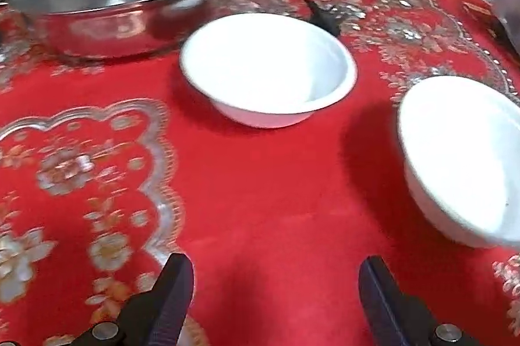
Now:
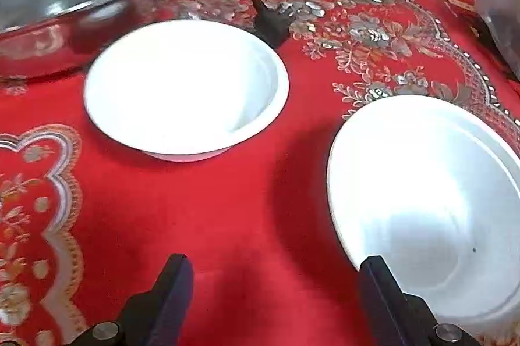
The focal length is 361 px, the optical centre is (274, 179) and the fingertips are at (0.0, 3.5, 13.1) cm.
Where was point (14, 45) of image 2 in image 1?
[97, 26]
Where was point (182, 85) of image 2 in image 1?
[259, 68]
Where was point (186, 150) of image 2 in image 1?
[278, 110]
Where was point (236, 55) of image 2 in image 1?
[305, 44]
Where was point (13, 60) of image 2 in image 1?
[93, 40]
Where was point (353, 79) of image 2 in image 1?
[396, 69]
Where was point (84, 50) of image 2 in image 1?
[163, 36]
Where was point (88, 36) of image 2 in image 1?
[167, 24]
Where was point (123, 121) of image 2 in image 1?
[223, 87]
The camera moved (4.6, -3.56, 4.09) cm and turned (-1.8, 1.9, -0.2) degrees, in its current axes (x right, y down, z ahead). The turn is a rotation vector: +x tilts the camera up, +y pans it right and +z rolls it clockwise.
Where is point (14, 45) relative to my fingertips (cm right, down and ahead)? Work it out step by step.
Same point in image 1: (97, 26)
Lens distortion: too large to triangulate
Depth: about 20.4 cm
Right of the camera: about -19.4 cm
Down from the camera: about -10.0 cm
Offset = (right, down, depth) - fingertips = (-19.4, -10.0, 20.4) - (0.0, 3.5, 13.1) = (-19.4, -13.5, 7.3) cm
Would closing now pinch that exact spot? no
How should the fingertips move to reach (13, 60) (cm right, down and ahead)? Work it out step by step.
Same point in image 1: (93, 40)
Lens distortion: too large to triangulate
Depth: about 21.8 cm
Right of the camera: about -20.7 cm
Down from the camera: about -9.4 cm
Offset = (right, down, depth) - fingertips = (-20.7, -9.4, 21.8) - (0.0, 3.5, 13.1) = (-20.7, -12.9, 8.7) cm
Would closing now pinch that exact spot? no
